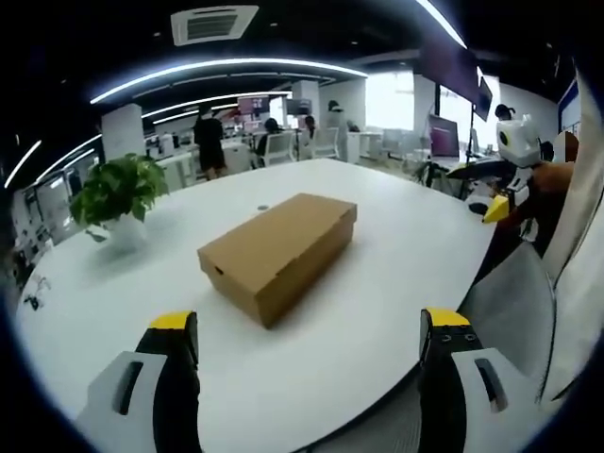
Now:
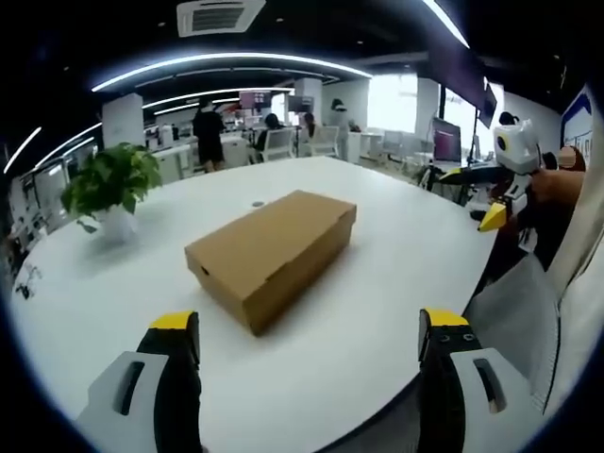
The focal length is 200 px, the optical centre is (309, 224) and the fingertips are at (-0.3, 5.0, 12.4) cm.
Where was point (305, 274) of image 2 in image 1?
[311, 269]
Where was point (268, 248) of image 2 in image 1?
[276, 247]
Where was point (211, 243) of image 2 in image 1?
[222, 245]
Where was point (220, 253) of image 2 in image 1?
[231, 253]
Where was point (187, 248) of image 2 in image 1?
[200, 251]
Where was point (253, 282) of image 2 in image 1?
[264, 277]
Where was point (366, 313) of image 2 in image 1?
[369, 306]
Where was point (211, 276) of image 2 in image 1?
[225, 275]
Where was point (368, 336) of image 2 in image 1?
[371, 328]
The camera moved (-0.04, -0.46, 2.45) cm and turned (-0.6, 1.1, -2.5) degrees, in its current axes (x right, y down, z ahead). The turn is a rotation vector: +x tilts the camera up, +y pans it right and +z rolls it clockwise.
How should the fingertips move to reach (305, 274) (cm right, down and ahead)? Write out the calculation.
In image 1: (311, 269)
Lens distortion: small
Corrected for the turn = (311, 269) rotated by (0.6, -1.1, 2.5) degrees = (305, 267)
Parallax in y = 267 - 274 = -7 px, too small to triangulate
Depth: about 30.7 cm
Right of the camera = (x - centre x) * depth / focal length = (305 - 309) * 30.7 / 200 = -0.6 cm
Down from the camera = (y - centre y) * depth / focal length = (274 - 224) * 30.7 / 200 = 7.7 cm
Offset = (right, down, depth) - fingertips = (-0.6, 7.7, 30.7) - (-0.3, 5.0, 12.4) = (-0.3, 2.7, 18.3) cm
Is that point where the fingertips would close? no
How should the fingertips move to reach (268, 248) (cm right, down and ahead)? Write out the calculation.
In image 1: (276, 247)
Lens distortion: small
Corrected for the turn = (276, 247) rotated by (0.6, -1.1, 2.5) degrees = (271, 243)
Parallax in y = 243 - 248 = -5 px, too small to triangulate
Depth: about 27.8 cm
Right of the camera = (x - centre x) * depth / focal length = (268 - 309) * 27.8 / 200 = -5.7 cm
Down from the camera = (y - centre y) * depth / focal length = (248 - 224) * 27.8 / 200 = 3.3 cm
Offset = (right, down, depth) - fingertips = (-5.7, 3.3, 27.8) - (-0.3, 5.0, 12.4) = (-5.4, -1.7, 15.4) cm
Is that point where the fingertips would close? no
